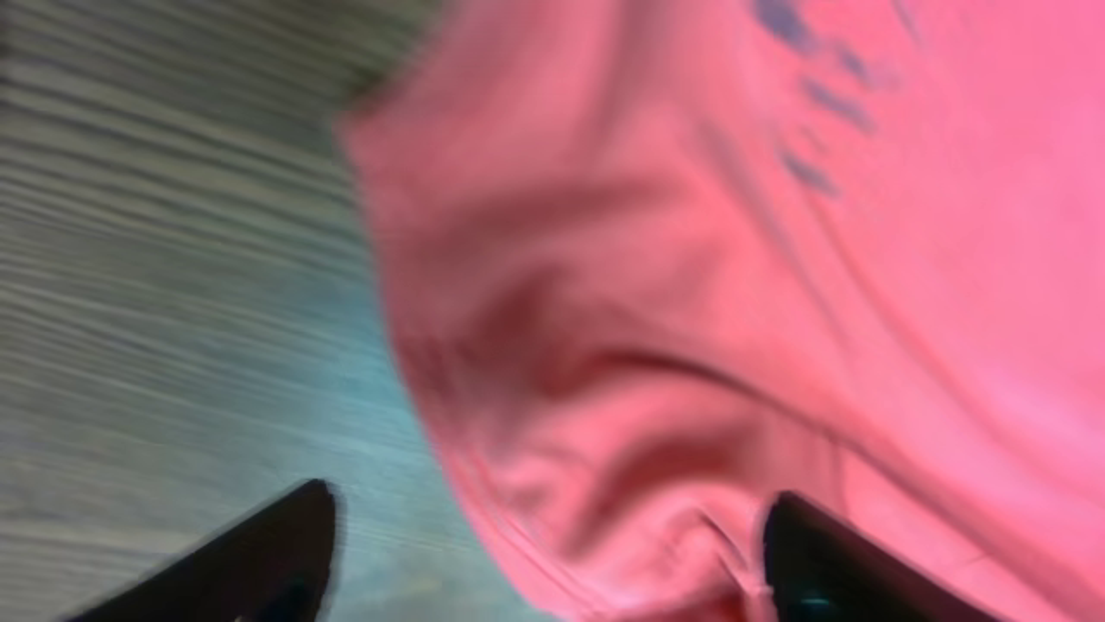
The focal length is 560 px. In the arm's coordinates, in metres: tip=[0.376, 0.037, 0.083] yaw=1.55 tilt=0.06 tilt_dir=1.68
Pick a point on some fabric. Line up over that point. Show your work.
Fabric: pixel (734, 208)
Spot straight below the gripper: (535, 294)
Error right in the image ~ 0.059 m
Error up in the image ~ 0.027 m
Image right, in the arm's axes = (cos(yaw), sin(yaw)) = (cos(1.55), sin(1.55)) = (0.021, 1.000)
Image up, in the arm's axes = (-sin(yaw), cos(yaw)) = (-1.000, 0.021)
Move = error right * image right + error up * image up = 0.059 * (0.021, 1.000) + 0.027 * (-1.000, 0.021) = (-0.026, 0.060) m
Goal = tip + move = (0.376, 0.037) + (-0.026, 0.060) = (0.350, 0.097) m
Length of the move = sqrt((-0.026)**2 + 0.060**2) = 0.065 m
Lined up before the move (within 0.02 m)? 0.065 >= 0.02, so no
